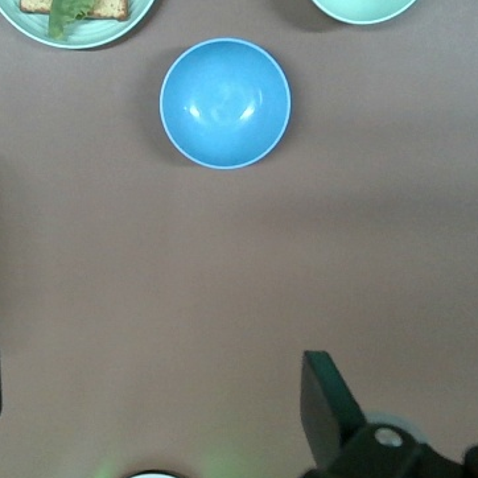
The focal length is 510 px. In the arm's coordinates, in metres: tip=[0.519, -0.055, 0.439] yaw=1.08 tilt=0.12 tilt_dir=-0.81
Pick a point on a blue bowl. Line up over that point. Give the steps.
Blue bowl: at (225, 99)
Going straight down, the gripper lands at: (188, 163)
Error right in the image ≈ 0.043 m
Error up in the image ≈ 0.074 m
Image right, in the arm's axes = (cos(yaw), sin(yaw)) = (cos(1.08), sin(1.08)) = (0.471, 0.882)
Image up, in the arm's axes = (-sin(yaw), cos(yaw)) = (-0.882, 0.471)
Move = error right × image right + error up × image up = 0.043 × (0.471, 0.882) + 0.074 × (-0.882, 0.471) = (-0.045, 0.073) m
New position = tip + move = (0.519, -0.055) + (-0.045, 0.073) = (0.474, 0.018) m
Distance to move = √((-0.045)² + 0.073²) = 0.086 m
Lined up already (within 0.02 m)? 0.086 ≥ 0.02, so no
